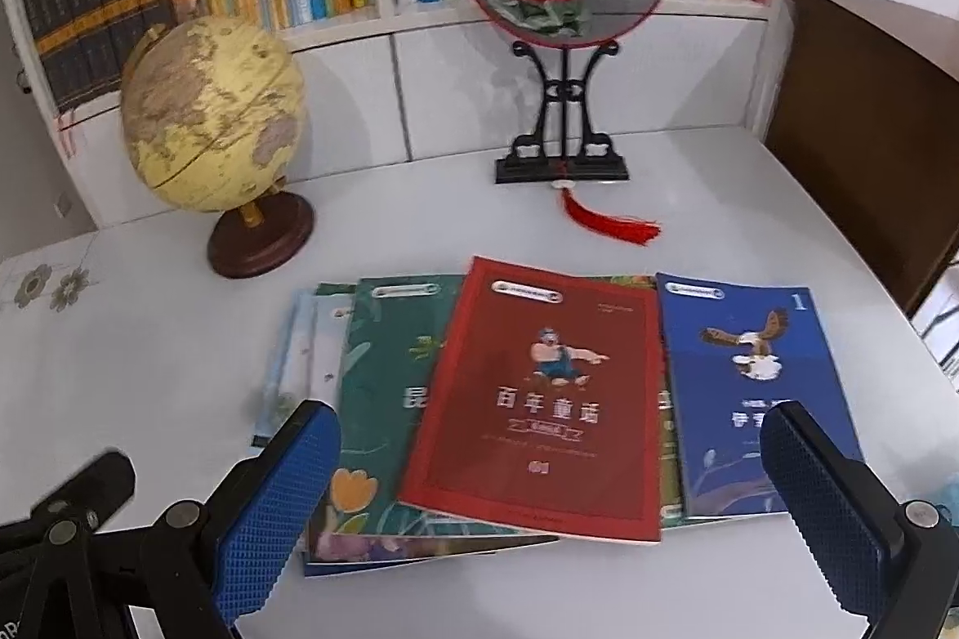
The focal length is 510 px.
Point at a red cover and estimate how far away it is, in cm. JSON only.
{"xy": [537, 432], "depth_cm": 33.0}
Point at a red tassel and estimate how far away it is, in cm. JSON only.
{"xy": [628, 230], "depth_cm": 51.9}
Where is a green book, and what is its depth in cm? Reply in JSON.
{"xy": [401, 315], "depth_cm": 39.7}
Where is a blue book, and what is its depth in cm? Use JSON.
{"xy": [746, 351], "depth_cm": 40.6}
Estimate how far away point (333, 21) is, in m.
0.49
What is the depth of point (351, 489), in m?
0.29
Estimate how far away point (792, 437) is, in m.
0.09
